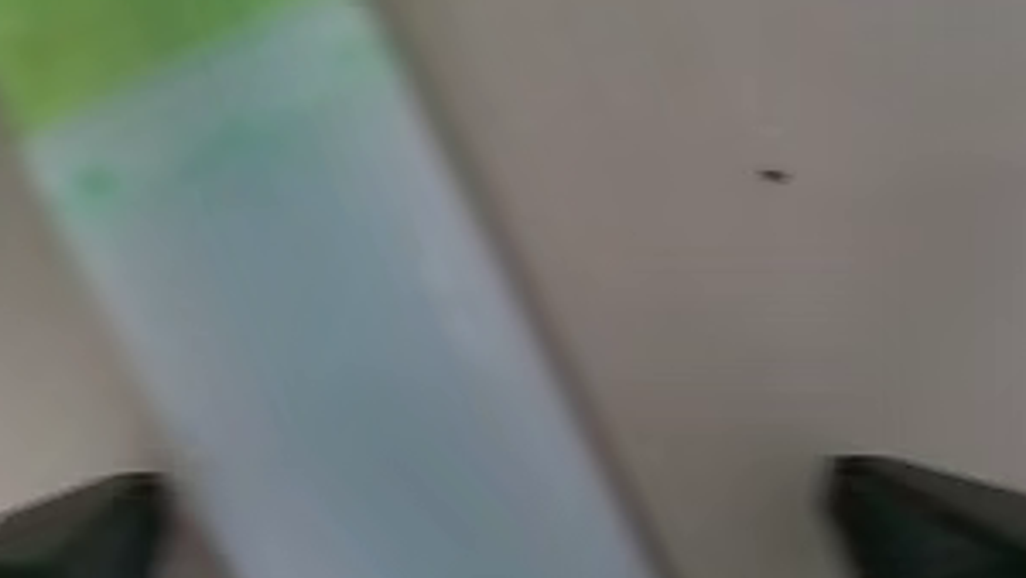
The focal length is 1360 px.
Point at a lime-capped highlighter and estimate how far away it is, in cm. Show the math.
Location: (244, 176)
Edges: (169, 430), (496, 266)
Apparent size = √((496 − 169)² + (430 − 266)²) = 366 px
True size ≈ 2.4 cm
Distance = focal length × true size ÷ apparent size = 1360 × 2.4 ÷ 366 = 8.9 cm
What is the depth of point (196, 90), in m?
0.085
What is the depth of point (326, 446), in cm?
8.8
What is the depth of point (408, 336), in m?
0.088
